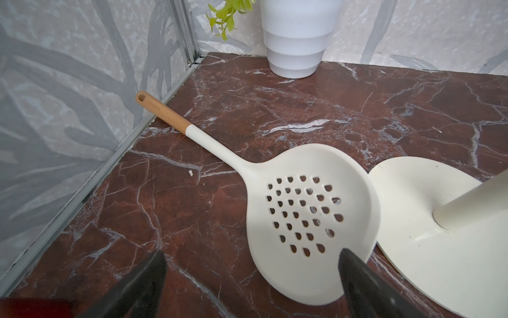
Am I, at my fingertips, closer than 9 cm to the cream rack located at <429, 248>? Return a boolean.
false
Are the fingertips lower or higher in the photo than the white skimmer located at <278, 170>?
Lower.
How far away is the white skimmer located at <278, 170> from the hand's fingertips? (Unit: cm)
Approximately 9.8 cm.
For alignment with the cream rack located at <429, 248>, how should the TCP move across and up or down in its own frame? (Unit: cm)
Right: 15.0 cm and down: 4.4 cm.
